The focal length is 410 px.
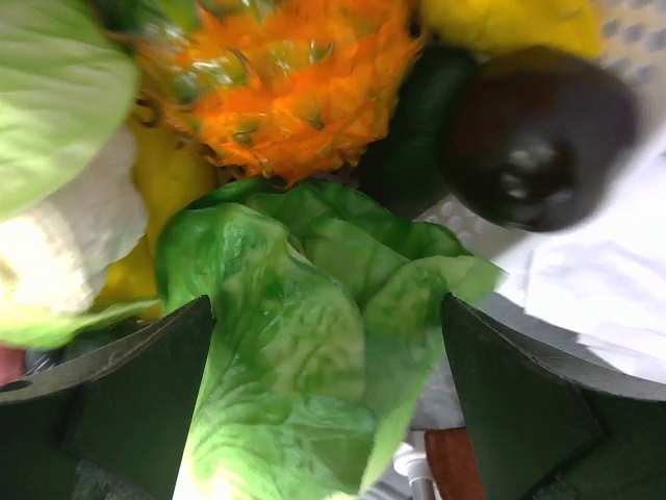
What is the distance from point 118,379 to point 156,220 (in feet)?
0.314

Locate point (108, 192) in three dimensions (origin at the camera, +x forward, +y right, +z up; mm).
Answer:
(115, -63, 17)

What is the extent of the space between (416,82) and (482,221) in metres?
0.071

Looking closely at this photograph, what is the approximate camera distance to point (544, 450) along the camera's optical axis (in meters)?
0.079

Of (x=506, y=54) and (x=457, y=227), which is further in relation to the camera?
(x=457, y=227)

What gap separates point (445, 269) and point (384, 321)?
31 millimetres

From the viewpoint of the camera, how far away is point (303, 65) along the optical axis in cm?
11.2

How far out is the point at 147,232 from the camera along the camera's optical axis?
167 millimetres

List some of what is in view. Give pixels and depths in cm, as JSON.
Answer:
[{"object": "dark round fruit", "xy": [535, 135], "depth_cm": 12.9}, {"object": "glossy green leafy lettuce", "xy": [291, 364], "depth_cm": 12.2}, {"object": "orange toy pineapple", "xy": [281, 82], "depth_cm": 11.4}]

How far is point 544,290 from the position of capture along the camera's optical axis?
0.289m

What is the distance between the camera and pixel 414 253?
0.547 feet

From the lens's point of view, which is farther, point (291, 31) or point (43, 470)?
point (291, 31)

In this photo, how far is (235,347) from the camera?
129 mm

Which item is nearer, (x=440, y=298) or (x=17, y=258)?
(x=17, y=258)

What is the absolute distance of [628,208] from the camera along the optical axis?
0.811 feet

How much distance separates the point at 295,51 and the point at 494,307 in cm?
27.6

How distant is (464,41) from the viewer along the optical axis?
15.3 cm

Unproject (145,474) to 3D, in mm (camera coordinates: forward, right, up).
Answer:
(95, -44, -53)
